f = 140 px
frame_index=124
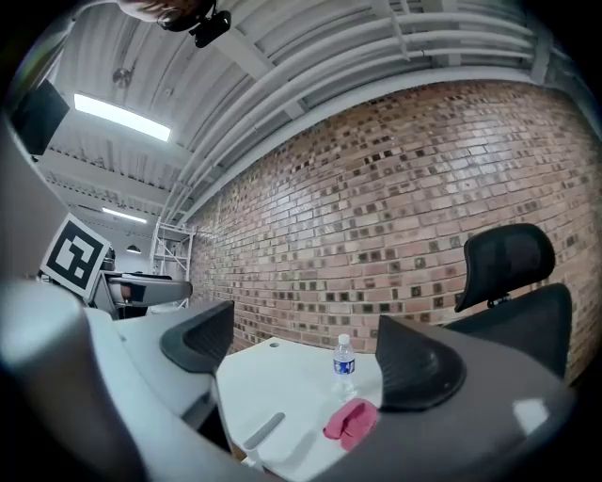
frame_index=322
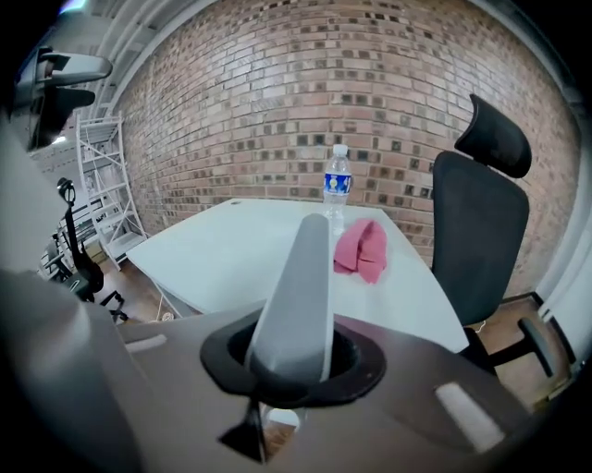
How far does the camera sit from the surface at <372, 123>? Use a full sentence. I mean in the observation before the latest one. Measured from the camera, the surface at <372, 123> is 721 millimetres away.
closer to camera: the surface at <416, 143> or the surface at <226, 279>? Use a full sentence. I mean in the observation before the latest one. Between the surface at <416, 143> and the surface at <226, 279>, the one more in the foreground is the surface at <416, 143>.
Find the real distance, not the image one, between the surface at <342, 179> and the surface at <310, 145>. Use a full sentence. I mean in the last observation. The distance of the surface at <342, 179> from the surface at <310, 145> is about 368 millimetres.
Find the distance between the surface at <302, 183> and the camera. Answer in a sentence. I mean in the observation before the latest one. The distance from the camera to the surface at <302, 183> comes out to 932 millimetres.
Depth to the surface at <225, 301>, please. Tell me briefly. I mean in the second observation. The camera depth at the surface at <225, 301> is 188 millimetres.
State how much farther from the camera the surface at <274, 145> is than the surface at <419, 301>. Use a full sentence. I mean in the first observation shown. Seen from the camera, the surface at <274, 145> lies further off than the surface at <419, 301> by about 772 millimetres.
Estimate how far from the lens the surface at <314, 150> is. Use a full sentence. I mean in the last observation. The distance between the lens and the surface at <314, 150> is 542 millimetres.
